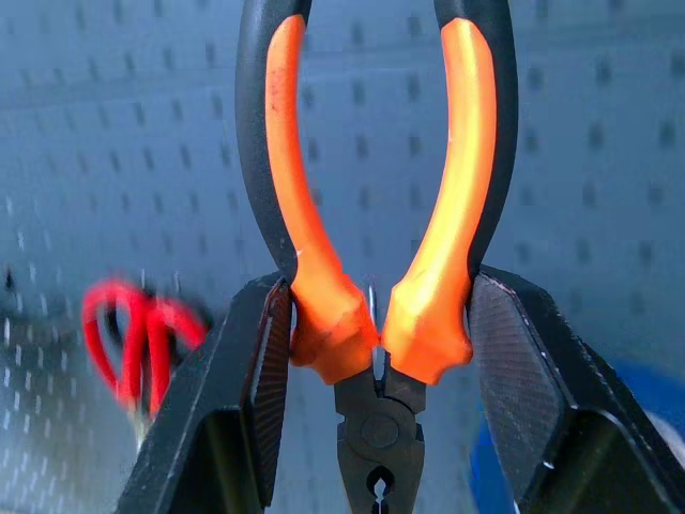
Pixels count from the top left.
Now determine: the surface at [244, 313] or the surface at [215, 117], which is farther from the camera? surface at [215, 117]
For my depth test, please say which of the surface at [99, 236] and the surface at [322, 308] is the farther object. surface at [99, 236]
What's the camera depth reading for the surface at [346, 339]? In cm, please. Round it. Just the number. 9
